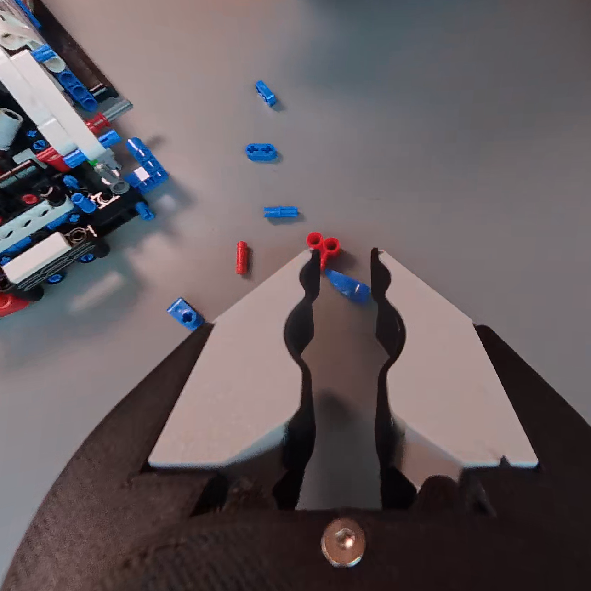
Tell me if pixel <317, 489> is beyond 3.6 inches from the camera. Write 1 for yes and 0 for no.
1
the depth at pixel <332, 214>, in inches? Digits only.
7.0
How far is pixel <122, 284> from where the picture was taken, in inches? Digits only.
7.2
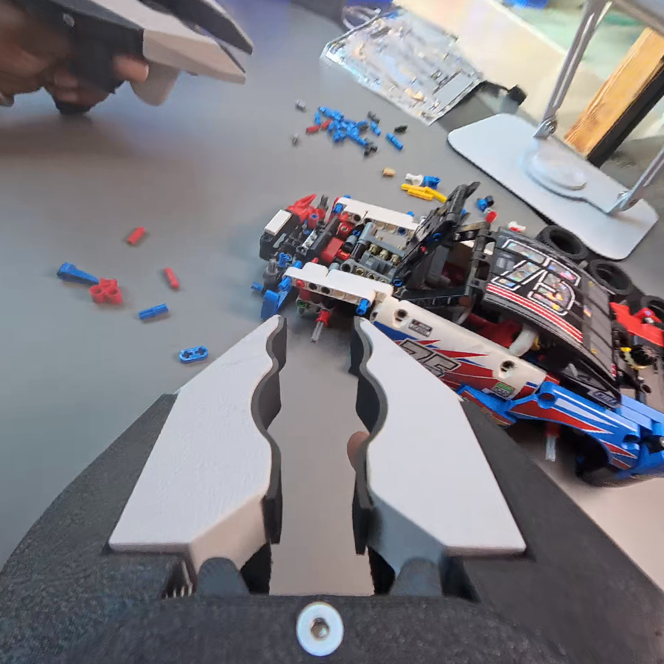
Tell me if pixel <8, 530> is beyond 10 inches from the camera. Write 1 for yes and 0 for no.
0
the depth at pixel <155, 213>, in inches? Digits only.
10.9
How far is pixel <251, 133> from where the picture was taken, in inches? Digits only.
14.3
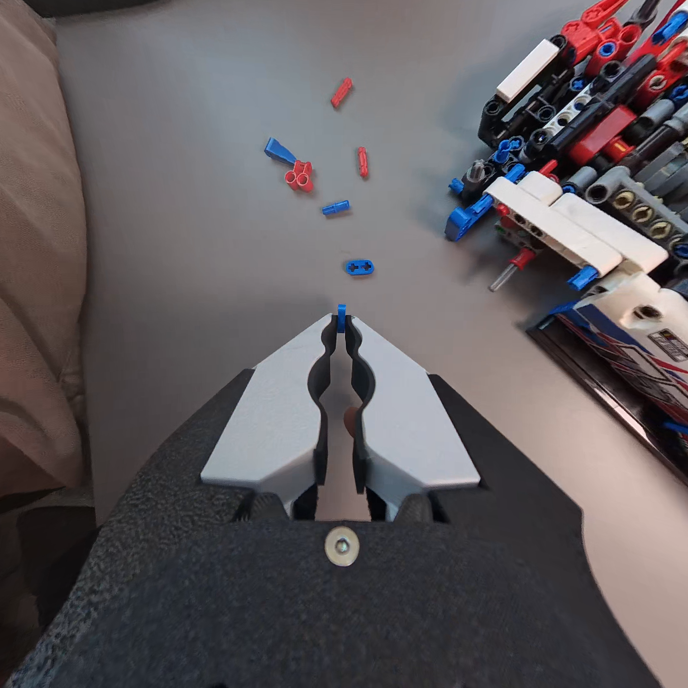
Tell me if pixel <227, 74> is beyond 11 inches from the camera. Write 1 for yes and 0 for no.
0
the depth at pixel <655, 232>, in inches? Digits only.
4.1
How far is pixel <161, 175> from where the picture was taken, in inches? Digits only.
7.8
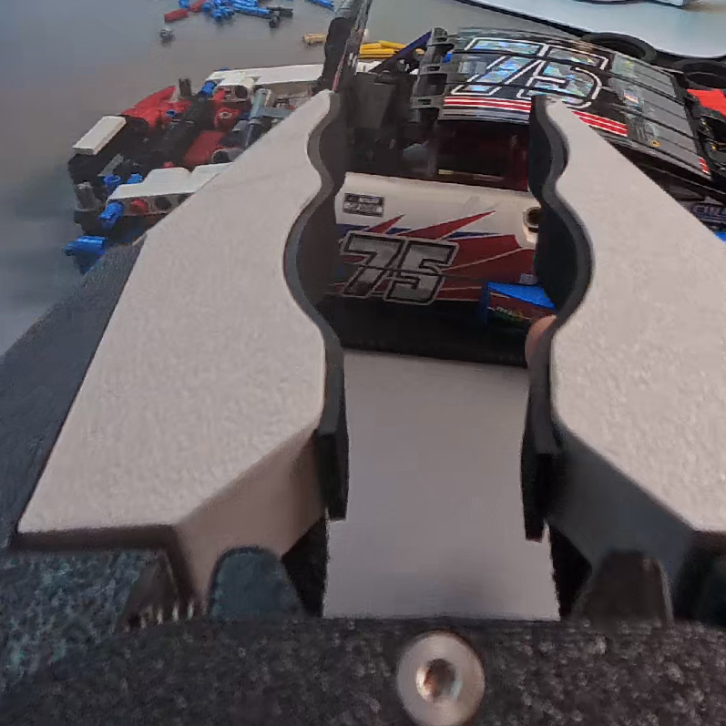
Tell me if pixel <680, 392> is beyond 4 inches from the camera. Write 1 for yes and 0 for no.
0
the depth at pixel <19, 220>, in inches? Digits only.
11.1
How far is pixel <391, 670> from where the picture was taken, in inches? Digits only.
2.3
